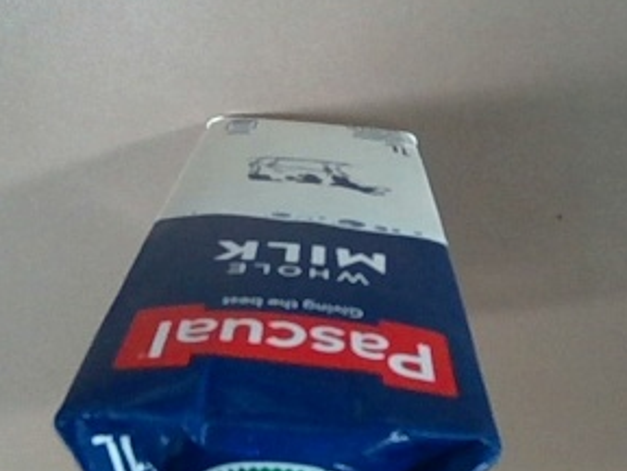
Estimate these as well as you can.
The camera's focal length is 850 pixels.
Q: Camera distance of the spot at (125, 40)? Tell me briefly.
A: Depth: 29.5 cm.
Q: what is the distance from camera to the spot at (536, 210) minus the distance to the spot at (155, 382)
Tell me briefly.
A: Just about 17.8 cm.
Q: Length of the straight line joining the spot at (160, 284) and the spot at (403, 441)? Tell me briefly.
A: About 6.1 cm apart.
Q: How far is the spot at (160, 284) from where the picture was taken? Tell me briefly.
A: 16.6 cm from the camera.
